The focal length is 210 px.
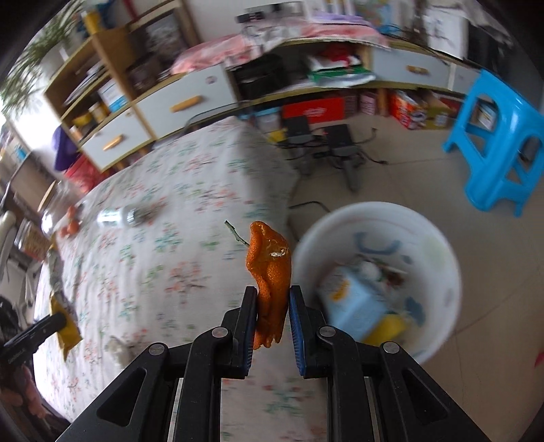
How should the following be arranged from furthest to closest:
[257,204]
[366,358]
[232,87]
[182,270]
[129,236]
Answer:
[232,87] > [129,236] > [257,204] > [182,270] > [366,358]

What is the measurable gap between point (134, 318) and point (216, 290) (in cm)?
12.3

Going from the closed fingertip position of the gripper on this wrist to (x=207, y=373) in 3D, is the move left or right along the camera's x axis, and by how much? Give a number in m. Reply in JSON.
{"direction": "left", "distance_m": 0.021}

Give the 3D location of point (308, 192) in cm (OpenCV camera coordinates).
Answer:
(11.2, -14.7, 64.4)

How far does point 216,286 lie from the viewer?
202mm

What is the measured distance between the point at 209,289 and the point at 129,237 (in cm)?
18.7

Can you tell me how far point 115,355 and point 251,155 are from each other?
33.9 centimetres

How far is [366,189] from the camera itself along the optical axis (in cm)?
60.6

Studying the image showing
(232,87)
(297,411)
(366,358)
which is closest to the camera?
(366,358)

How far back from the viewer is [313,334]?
0.254ft

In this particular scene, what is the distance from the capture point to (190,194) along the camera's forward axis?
28.0 cm

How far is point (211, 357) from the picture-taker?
0.061 metres

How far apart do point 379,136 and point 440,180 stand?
0.316 meters

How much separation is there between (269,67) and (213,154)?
53.1cm

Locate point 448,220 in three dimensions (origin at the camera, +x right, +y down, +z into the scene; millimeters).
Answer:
(553, -59, 486)

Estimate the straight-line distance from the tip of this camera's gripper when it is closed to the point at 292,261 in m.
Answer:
0.088

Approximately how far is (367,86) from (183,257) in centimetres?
89.3

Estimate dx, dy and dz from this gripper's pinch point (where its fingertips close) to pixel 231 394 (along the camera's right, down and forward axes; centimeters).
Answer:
(-3.8, 9.9, 1.5)

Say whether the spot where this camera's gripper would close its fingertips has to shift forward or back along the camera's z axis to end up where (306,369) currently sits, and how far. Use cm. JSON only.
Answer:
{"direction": "back", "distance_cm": 6.7}

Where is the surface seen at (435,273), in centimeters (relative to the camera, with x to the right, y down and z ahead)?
(19.5, 4.1, 19.5)

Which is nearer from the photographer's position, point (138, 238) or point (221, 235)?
point (221, 235)

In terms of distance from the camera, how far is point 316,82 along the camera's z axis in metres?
0.605

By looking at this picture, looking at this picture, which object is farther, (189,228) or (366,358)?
(189,228)

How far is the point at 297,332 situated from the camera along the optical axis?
0.078 meters

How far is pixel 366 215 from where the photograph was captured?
230mm

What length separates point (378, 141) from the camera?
2.319ft

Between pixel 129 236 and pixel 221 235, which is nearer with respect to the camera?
pixel 221 235
